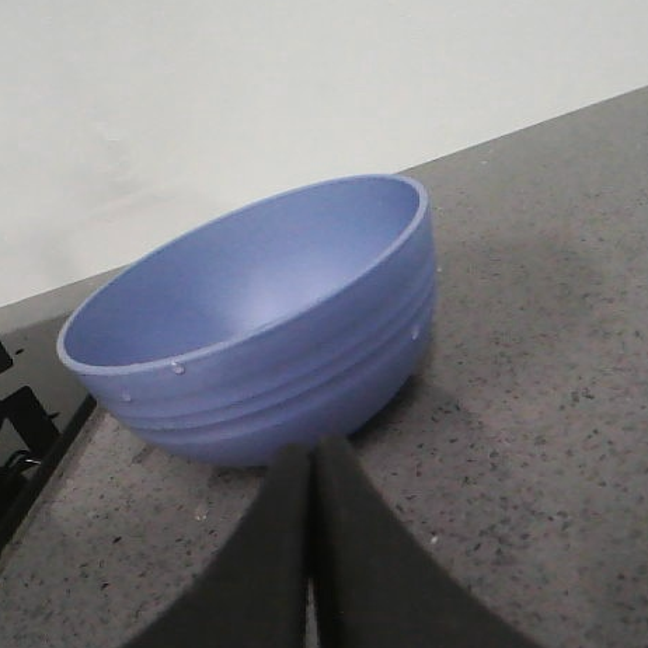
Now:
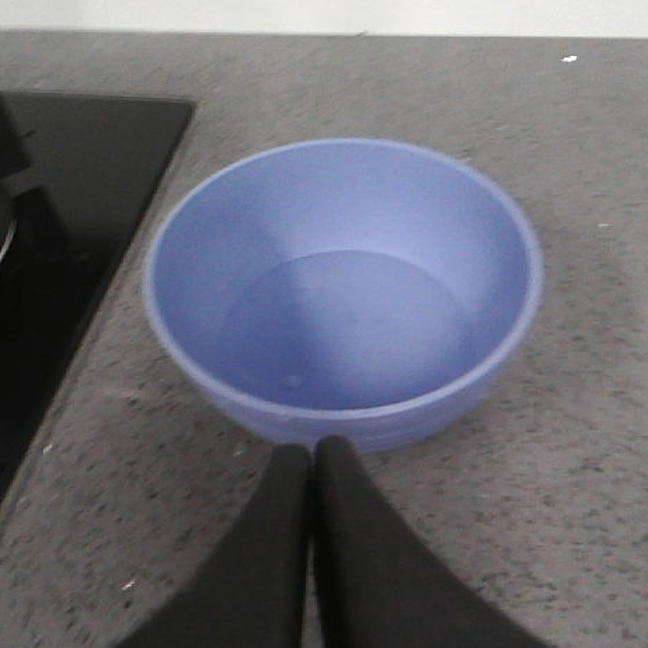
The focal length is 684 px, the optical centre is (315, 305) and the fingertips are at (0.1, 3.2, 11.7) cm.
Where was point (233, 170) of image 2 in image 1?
[150, 256]
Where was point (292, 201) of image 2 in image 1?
[219, 276]
